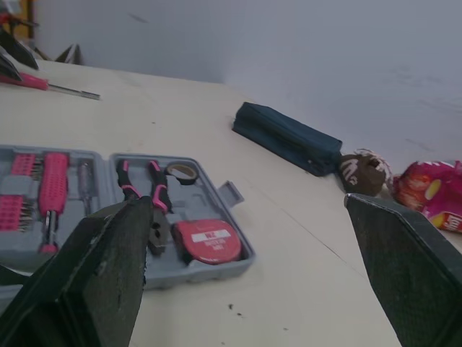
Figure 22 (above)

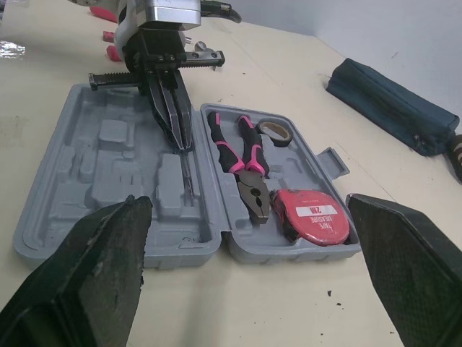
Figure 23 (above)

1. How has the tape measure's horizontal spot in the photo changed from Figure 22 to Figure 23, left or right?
Right
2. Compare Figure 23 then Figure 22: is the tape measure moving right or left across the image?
Left
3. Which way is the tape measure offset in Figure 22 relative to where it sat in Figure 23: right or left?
Left
